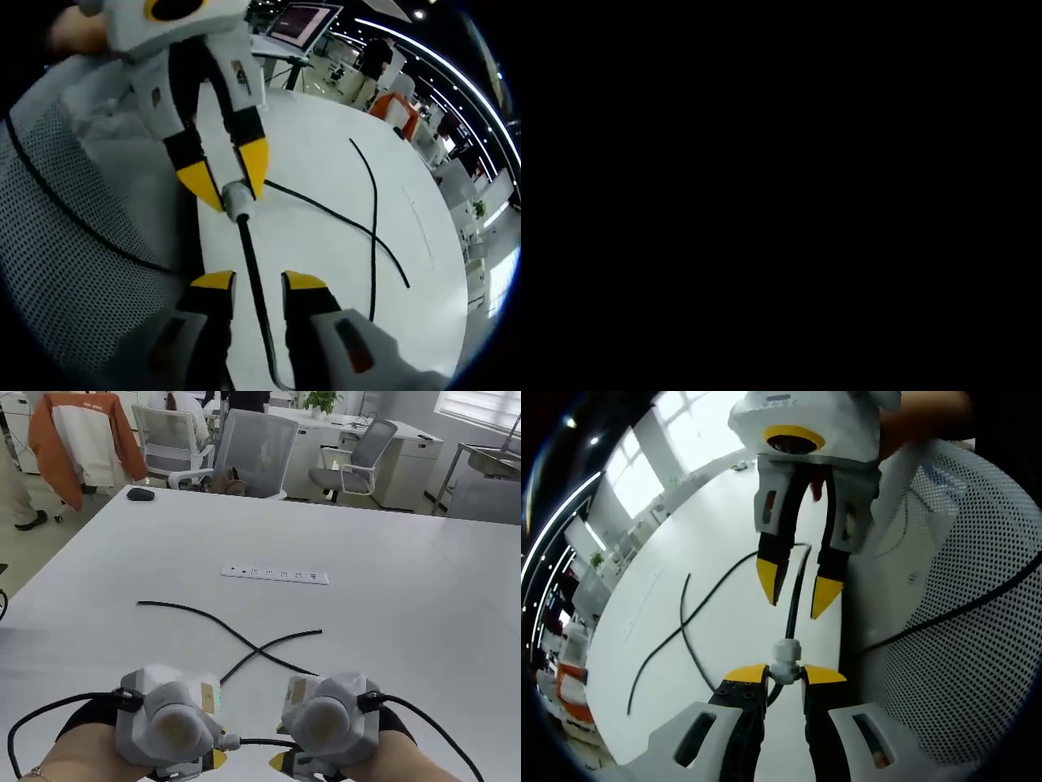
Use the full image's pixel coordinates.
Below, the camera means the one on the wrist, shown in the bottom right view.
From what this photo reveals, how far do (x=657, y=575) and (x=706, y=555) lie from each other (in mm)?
235

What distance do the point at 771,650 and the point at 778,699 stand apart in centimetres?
7.0

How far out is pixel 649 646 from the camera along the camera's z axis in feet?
0.979

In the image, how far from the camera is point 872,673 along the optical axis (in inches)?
6.68

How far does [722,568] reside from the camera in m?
0.377

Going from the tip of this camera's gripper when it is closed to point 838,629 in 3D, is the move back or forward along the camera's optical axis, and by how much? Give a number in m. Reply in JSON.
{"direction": "forward", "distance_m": 0.104}

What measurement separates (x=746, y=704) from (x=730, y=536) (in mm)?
456

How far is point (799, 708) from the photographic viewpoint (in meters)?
0.172

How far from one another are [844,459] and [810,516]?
355 millimetres

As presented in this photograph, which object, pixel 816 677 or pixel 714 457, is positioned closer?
pixel 816 677

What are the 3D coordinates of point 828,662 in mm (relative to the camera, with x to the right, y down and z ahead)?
(56, 93, 198)

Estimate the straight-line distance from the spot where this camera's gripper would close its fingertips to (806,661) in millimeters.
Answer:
101

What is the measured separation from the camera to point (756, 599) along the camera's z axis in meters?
0.292

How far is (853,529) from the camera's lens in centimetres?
9.9

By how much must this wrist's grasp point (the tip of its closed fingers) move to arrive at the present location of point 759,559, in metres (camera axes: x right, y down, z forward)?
(-0.023, -0.081, 0.020)

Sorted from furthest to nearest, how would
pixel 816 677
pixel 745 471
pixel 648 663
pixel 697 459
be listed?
pixel 697 459 → pixel 745 471 → pixel 648 663 → pixel 816 677

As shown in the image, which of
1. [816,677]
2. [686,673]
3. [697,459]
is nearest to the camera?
[816,677]

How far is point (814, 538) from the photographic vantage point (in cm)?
34.6

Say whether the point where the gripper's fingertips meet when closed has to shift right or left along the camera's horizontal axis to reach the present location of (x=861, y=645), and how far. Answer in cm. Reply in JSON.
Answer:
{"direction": "right", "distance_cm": 9.7}

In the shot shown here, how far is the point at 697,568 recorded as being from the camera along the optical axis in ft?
1.356

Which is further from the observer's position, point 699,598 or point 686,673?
point 699,598

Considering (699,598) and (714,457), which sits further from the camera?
(714,457)

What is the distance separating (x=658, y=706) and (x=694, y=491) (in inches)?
66.87

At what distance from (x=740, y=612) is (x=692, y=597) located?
14.7cm

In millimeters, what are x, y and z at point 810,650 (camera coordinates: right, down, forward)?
(35, 81, 215)

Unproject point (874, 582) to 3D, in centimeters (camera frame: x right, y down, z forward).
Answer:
(12.6, -0.9, 21.7)

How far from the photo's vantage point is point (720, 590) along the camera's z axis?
0.332 metres
